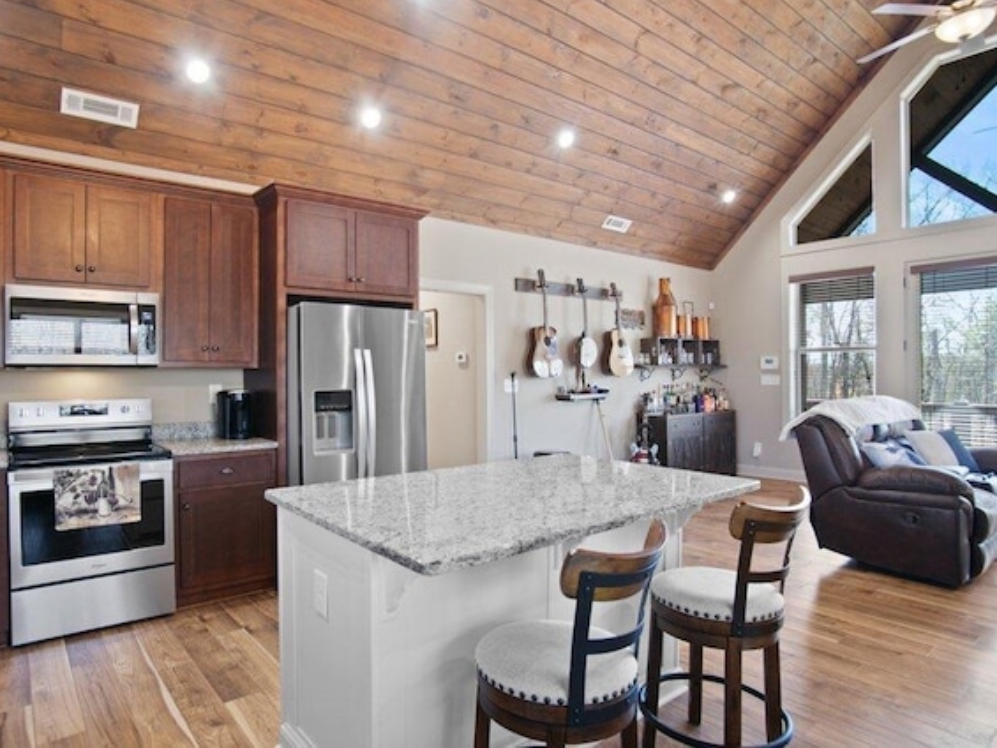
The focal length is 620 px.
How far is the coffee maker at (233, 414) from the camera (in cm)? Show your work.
Opposite edges: (233, 389), (233, 439)
Physical size ≈ 31.8 cm
Size in pixels = 439 - 389 = 50 px
Depth = focal length * physical size / size in pixels = 620 * 31.8 / 50 = 394.3 cm
